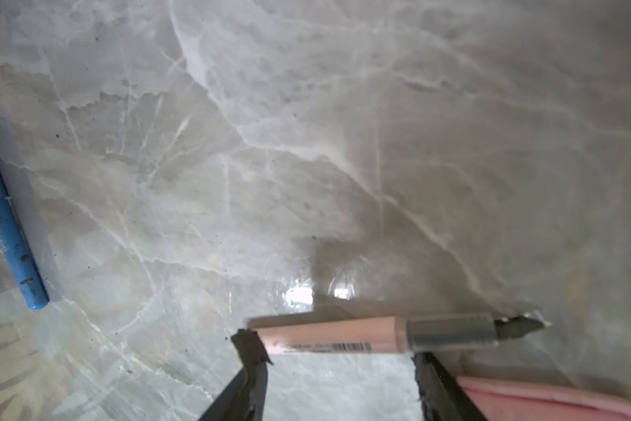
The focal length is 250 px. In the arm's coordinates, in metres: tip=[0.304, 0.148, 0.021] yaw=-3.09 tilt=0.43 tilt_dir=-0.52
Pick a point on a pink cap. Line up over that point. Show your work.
Pink cap: pixel (546, 411)
Where the gripper would land: (343, 357)
Gap right in the picture ≈ 0.067 m
Gap up in the picture ≈ -0.001 m
Picture right, in the arm's axes = (cos(yaw), sin(yaw)) = (cos(-3.09), sin(-3.09)) = (-0.999, -0.052)
Picture up, in the arm's axes = (-sin(yaw), cos(yaw)) = (0.052, -0.999)
Move = gap right · picture right + gap up · picture up = 0.067 · (-0.999, -0.052) + (-0.001) · (0.052, -0.999) = (-0.067, -0.002) m
Target = tip + move = (0.304, 0.148) + (-0.067, -0.002) = (0.237, 0.146) m
Distance to move = √((-0.067)² + (-0.002)²) = 0.067 m
Lined up already (within 0.02 m)? 0.067 ≥ 0.02, so no
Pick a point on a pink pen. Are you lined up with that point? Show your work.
Pink pen: pixel (371, 335)
Where the gripper would land: (343, 357)
Gap right in the picture ≈ 0.012 m
Gap up in the picture ≈ 0.011 m
Picture right, in the arm's axes = (cos(yaw), sin(yaw)) = (cos(-3.09), sin(-3.09)) = (-0.999, -0.052)
Picture up, in the arm's axes = (-sin(yaw), cos(yaw)) = (0.052, -0.999)
Move = gap right · picture right + gap up · picture up = 0.012 · (-0.999, -0.052) + 0.011 · (0.052, -0.999) = (-0.011, -0.012) m
Target = tip + move = (0.304, 0.148) + (-0.011, -0.012) = (0.293, 0.136) m
Distance to move = √((-0.011)² + (-0.012)²) = 0.016 m
Lined up (within 0.02 m)? 0.016 < 0.02, so yes
